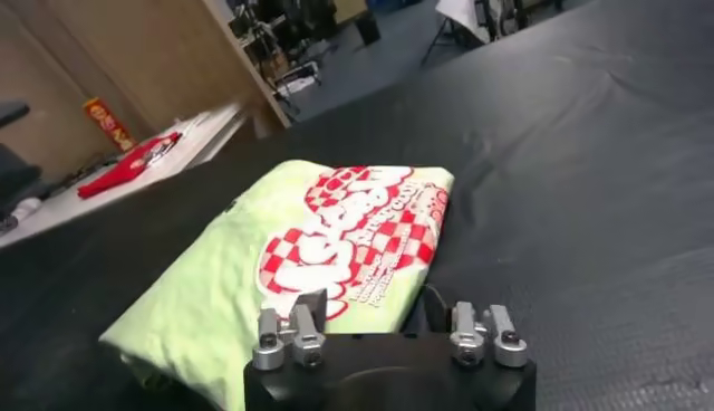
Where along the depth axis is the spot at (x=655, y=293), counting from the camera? 0.172 m
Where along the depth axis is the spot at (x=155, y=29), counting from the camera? 1.347 m
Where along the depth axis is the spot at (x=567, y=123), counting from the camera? 0.300 m
